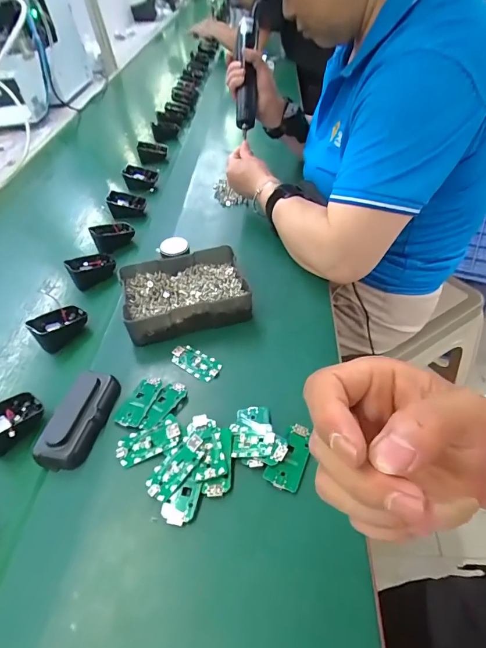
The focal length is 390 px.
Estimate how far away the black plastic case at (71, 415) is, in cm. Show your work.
Edge pixels: (103, 374), (49, 469)
True size across the line of sight ≈ 11.5 cm
Size in the image = √((103 − 49)² + (469 − 374)²) = 109 px
Depth = focal length × true size / size in the image = 390 × 11.5 / 109 = 41.1 cm
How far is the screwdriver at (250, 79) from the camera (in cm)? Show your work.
Edge pixels: (246, 16), (245, 138)
True size across the line of sight ≈ 22.1 cm
Size in the image = √((246 − 245)² + (138 − 16)²) = 122 px
Depth = focal length × true size / size in the image = 390 × 22.1 / 122 = 70.6 cm
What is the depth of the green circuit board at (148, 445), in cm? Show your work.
Edge pixels: (116, 457), (180, 428)
True size across the line of sight ≈ 7.0 cm
Size in the image = √((180 − 116)² + (457 − 428)²) = 70 px
Depth = focal length × true size / size in the image = 390 × 7.0 / 70 = 39.0 cm
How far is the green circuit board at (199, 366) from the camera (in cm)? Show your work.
Edge pixels: (172, 351), (218, 375)
True size across the line of sight ≈ 6.2 cm
Size in the image = √((218 − 172)² + (375 − 351)²) = 52 px
Depth = focal length × true size / size in the image = 390 × 6.2 / 52 = 46.5 cm
